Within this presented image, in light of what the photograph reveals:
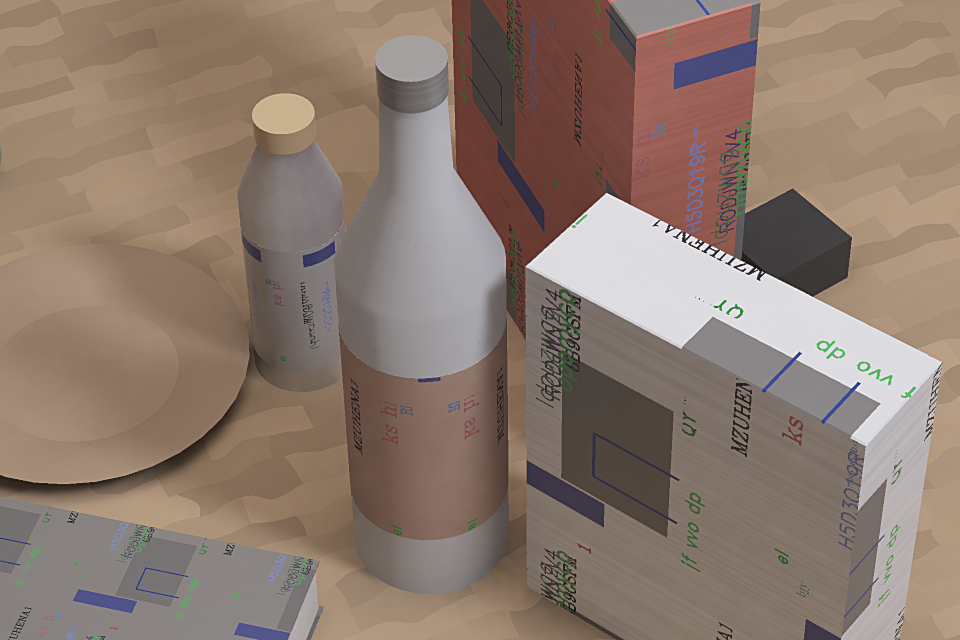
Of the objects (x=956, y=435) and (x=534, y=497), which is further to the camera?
(x=956, y=435)

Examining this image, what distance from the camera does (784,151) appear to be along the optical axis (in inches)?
59.94

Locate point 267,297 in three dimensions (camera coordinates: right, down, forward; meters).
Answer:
(-0.106, -0.011, 1.353)

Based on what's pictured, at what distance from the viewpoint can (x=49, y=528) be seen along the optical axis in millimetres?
1287

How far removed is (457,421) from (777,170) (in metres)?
0.365

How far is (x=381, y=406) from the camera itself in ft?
3.983

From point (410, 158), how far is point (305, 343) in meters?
0.258

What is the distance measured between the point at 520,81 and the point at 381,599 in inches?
10.14

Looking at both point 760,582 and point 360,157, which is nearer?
point 760,582

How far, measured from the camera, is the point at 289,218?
1312 millimetres

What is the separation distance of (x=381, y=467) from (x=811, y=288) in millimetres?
303

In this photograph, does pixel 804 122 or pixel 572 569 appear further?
pixel 804 122

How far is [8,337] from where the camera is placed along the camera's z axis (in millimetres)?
1421

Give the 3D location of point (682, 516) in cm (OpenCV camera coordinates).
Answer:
(8.9, 8.6, 118.4)

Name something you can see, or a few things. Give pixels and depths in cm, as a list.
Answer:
- plate [111, 361]: 140.8 cm

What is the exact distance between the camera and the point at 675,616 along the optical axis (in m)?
1.234

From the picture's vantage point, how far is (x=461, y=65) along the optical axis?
1.383 m

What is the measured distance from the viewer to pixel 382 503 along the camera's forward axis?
1.263 m
